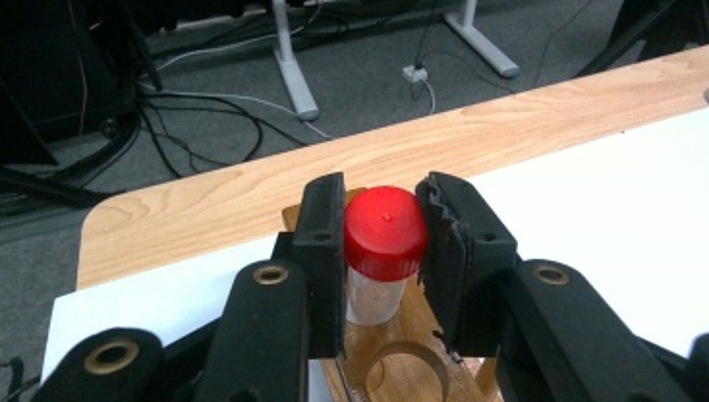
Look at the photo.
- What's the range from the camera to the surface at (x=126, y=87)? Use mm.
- 1266 mm from the camera.
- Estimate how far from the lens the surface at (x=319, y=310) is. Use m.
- It's about 0.077 m away.
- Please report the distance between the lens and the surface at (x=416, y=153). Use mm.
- That's 341 mm.
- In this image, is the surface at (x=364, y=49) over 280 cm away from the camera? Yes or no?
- no
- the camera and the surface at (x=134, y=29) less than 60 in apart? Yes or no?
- yes
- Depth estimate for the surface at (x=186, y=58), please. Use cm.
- Looks like 167.3 cm.
